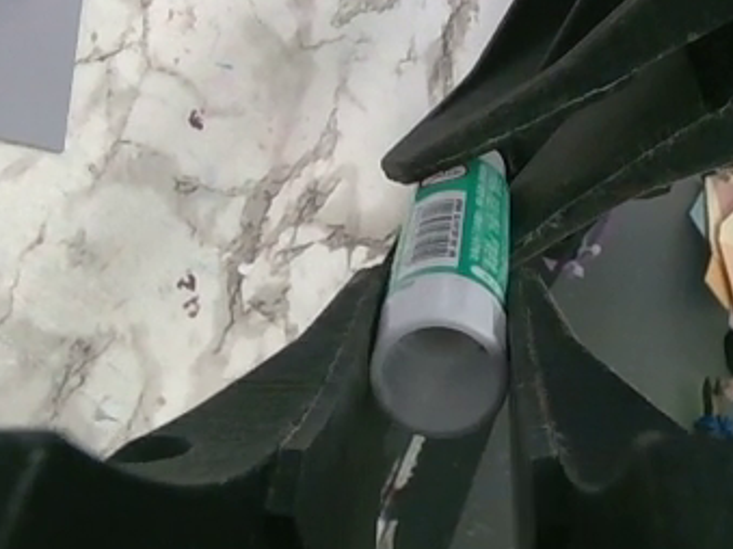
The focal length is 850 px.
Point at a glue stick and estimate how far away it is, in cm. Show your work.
Location: (440, 366)
Edges: (387, 293), (503, 295)
Span in pixels = √((503 − 387)² + (295 − 293)²) = 116 px
Real span ≈ 1.7 cm
Depth = focal length × real span ÷ span in pixels = 850 × 1.7 ÷ 116 = 12.5 cm
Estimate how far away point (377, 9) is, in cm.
54.1
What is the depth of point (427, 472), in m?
0.501
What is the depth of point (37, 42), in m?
0.355
